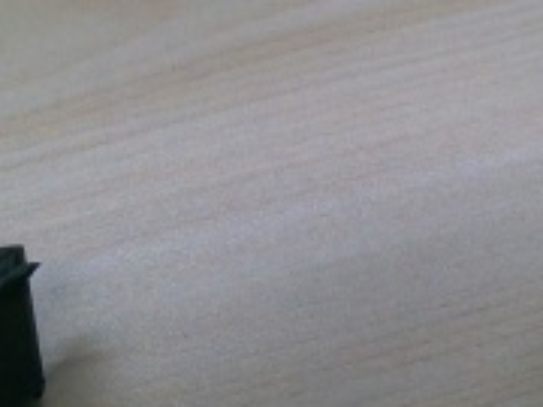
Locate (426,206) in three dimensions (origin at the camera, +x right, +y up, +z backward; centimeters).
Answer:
(2.6, -0.1, -10.9)

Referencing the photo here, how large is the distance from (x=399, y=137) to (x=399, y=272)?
0.026 m

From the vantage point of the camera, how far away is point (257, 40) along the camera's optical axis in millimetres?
128

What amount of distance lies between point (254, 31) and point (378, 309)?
0.061 metres

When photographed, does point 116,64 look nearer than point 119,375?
No

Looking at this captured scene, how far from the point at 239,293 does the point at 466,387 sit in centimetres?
3.7

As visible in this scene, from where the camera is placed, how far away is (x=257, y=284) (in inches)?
4.07

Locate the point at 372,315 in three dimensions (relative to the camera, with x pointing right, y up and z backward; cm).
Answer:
(1.6, -1.7, -10.0)

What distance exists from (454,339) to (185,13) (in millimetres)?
81

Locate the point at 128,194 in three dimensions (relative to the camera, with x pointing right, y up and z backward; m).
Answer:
(-0.024, 0.001, -0.112)

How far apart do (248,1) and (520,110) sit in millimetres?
57

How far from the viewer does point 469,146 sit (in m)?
0.114

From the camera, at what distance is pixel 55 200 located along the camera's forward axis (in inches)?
4.43

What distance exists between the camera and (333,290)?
102 millimetres

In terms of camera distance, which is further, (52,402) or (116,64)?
(116,64)

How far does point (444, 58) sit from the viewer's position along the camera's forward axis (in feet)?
0.408

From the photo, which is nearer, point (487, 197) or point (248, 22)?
point (487, 197)

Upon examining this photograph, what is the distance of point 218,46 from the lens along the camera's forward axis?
128 millimetres

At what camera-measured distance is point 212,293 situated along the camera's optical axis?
103mm

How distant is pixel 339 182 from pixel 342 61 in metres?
0.027

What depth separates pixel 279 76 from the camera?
0.406 ft
